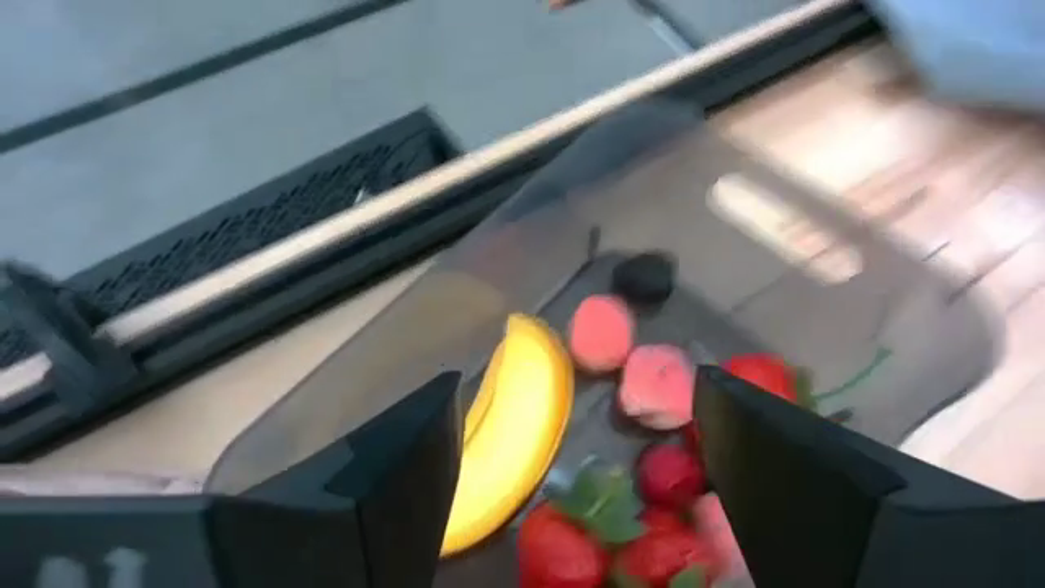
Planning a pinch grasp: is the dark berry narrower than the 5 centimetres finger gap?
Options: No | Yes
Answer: Yes
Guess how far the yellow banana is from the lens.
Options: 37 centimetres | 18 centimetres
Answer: 18 centimetres
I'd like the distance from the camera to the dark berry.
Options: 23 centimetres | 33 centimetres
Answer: 23 centimetres
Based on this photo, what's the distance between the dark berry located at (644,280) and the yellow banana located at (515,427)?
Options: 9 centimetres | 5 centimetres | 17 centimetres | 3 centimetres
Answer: 9 centimetres
